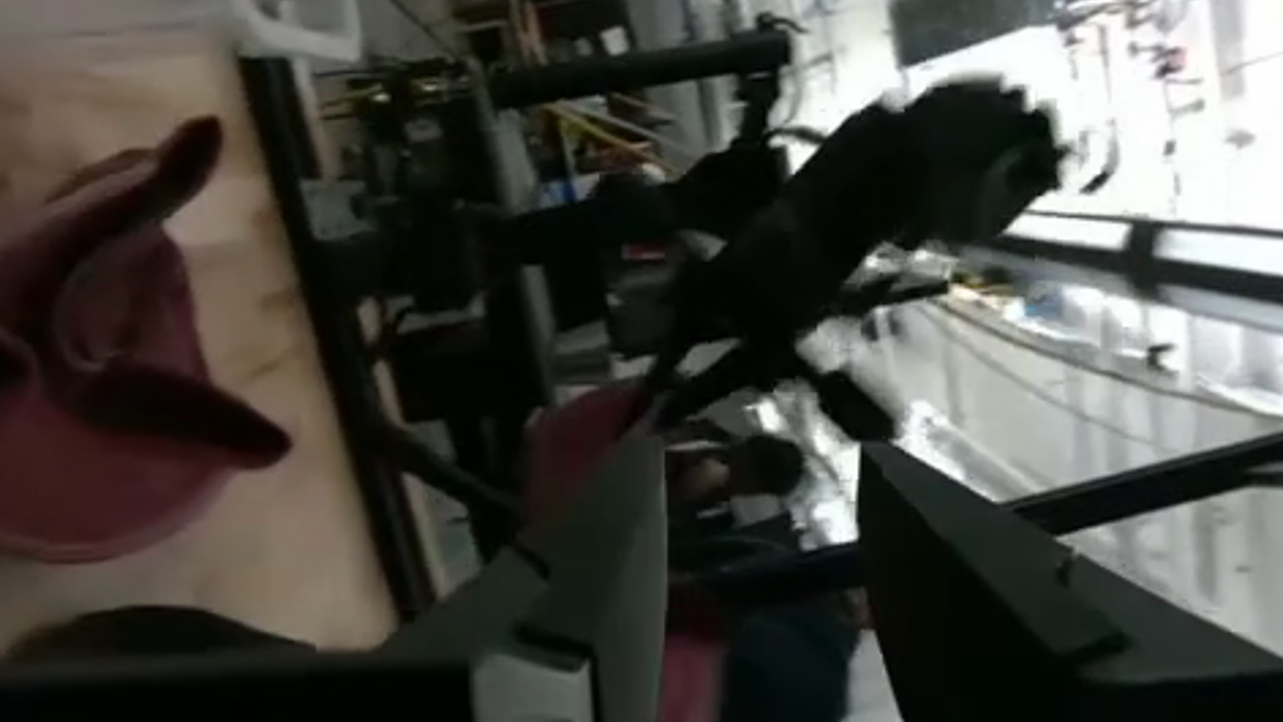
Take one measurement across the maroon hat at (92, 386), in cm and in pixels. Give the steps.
Actual size: about 13.7 cm
Opposite edges: (52, 199), (128, 550)
Size in the image = sqrt((128 - 52)^2 + (550 - 199)^2) = 359 px
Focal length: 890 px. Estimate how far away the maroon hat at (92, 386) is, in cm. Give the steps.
Depth = focal length * actual size / size in the image = 890 * 13.7 / 359 = 34.0 cm
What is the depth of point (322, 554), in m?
0.614
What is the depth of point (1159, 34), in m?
2.387
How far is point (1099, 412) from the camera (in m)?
2.960
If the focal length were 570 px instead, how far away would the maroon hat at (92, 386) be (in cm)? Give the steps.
Depth = focal length * actual size / size in the image = 570 * 13.7 / 359 = 21.8 cm
